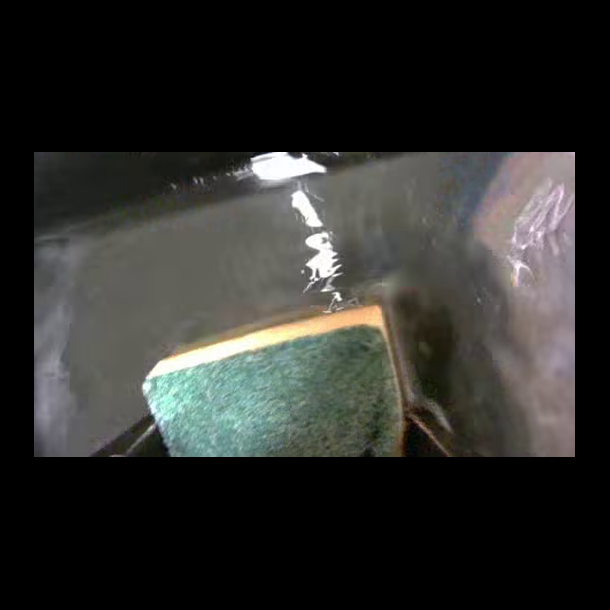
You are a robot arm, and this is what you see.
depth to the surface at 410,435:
86 mm
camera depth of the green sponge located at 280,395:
79 mm
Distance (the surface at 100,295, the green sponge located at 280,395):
69 mm
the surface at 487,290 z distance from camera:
100 mm
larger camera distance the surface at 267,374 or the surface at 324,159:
The surface at 324,159
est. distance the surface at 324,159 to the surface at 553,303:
72 mm
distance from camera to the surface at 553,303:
98 mm
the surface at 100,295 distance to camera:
111 mm
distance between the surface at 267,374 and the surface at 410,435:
35 mm
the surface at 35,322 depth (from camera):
112 mm
